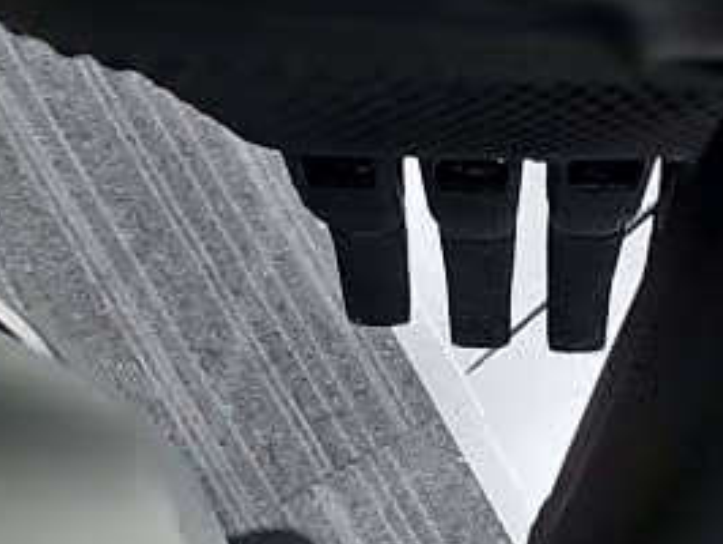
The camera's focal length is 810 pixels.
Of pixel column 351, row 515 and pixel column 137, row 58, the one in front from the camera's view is pixel column 137, row 58.
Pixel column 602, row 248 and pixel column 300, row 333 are 51 centimeters apart.
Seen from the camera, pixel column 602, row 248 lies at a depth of 13 centimeters.
